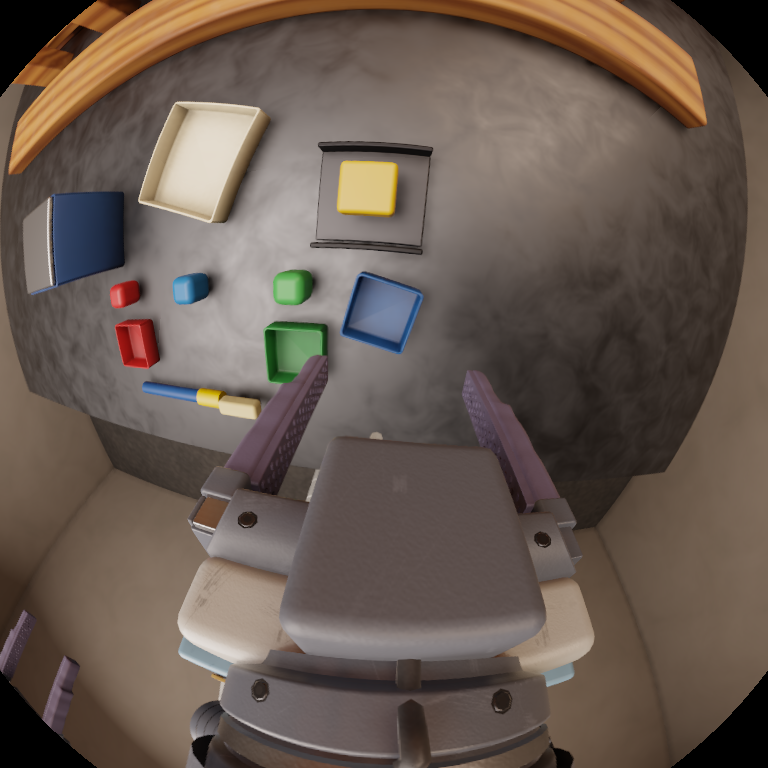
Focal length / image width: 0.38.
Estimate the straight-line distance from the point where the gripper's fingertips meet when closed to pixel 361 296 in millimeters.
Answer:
168

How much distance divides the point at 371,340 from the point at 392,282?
6.8 centimetres

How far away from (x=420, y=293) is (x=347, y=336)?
3.47 inches

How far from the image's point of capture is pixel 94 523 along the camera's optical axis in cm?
120.3

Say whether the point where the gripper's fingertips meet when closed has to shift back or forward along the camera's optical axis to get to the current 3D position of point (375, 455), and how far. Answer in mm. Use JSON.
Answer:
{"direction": "back", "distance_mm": 122}

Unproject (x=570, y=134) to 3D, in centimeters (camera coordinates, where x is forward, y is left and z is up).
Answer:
(19.5, -21.8, 29.1)

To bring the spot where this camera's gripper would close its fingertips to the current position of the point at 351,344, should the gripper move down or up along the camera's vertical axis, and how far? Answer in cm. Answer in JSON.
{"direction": "up", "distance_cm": 4.1}

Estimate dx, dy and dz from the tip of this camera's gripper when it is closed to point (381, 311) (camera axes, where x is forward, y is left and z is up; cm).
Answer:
(14.4, 1.0, 7.5)

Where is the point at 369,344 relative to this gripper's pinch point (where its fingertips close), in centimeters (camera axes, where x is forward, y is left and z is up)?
(13.4, 2.3, 3.7)

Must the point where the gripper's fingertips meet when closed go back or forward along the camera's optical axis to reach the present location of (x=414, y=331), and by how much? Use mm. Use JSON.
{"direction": "forward", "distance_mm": 156}

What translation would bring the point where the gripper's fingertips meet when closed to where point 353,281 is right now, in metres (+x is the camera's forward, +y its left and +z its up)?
(0.133, 0.041, 0.107)

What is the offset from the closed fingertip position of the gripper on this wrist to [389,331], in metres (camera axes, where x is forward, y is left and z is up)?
(0.155, 0.001, 0.054)

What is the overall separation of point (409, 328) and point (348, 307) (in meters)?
0.066

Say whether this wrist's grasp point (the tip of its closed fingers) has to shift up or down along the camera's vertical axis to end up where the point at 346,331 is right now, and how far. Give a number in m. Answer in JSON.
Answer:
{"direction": "up", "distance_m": 0.052}

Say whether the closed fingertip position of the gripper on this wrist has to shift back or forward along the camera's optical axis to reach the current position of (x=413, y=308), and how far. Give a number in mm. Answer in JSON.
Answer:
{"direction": "forward", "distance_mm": 139}

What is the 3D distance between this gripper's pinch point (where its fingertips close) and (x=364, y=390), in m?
0.198

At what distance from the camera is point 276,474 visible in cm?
9.0

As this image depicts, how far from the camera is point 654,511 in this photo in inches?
45.55

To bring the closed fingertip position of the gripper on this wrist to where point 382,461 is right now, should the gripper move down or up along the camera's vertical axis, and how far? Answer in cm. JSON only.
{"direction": "down", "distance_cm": 1.7}

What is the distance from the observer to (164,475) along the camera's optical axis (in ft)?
5.391
